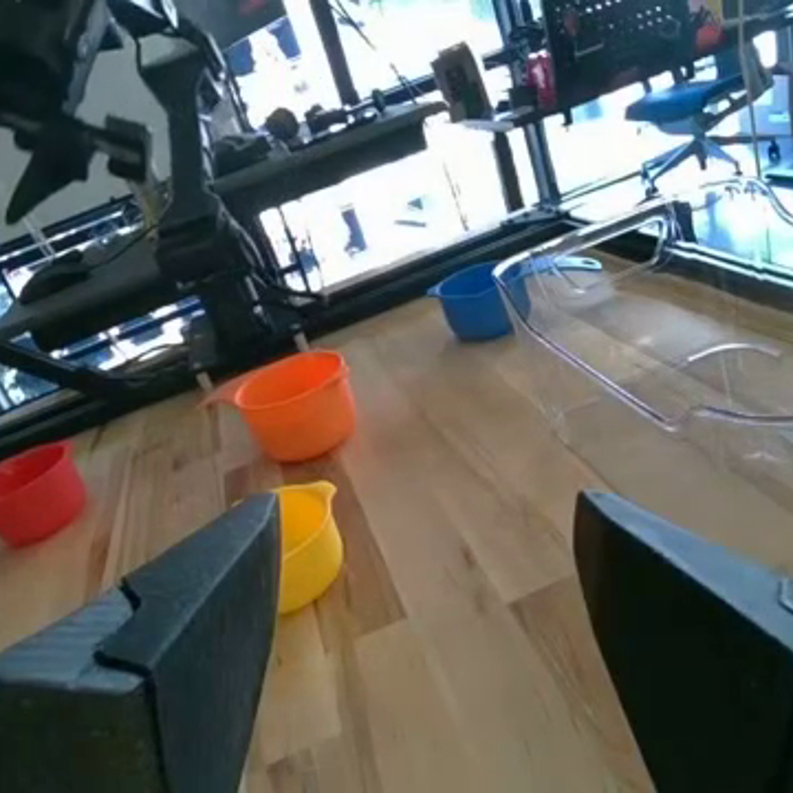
Question: Switching sharp focus from the yellow cup at pixel (313,547) to the orange cup at pixel (307,375), should the focus distance move nearer or farther?
Answer: farther

Question: Suppose you skip the orange cup at pixel (307,375) except when it is farther from the camera than the yellow cup at pixel (313,547). Do you skip the orange cup at pixel (307,375)?
Answer: no

